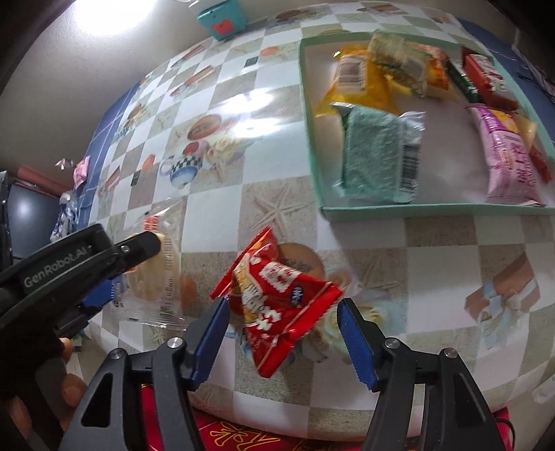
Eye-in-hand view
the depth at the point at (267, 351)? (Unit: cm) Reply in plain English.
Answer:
The point at (267, 351) has a depth from the camera of 11.3 cm.
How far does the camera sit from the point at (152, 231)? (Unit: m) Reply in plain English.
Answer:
The range from the camera to the point at (152, 231) is 0.141 m.
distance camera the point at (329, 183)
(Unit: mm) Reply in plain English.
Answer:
The distance from the camera to the point at (329, 183) is 156 mm.
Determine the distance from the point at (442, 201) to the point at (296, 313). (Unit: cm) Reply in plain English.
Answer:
The straight-line distance between the point at (442, 201) and the point at (296, 313) is 13.4 cm.
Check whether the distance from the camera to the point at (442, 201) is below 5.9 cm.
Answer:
no
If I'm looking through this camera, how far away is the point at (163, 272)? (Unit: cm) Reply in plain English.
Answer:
Measured from the camera, the point at (163, 272) is 13.8 cm away.
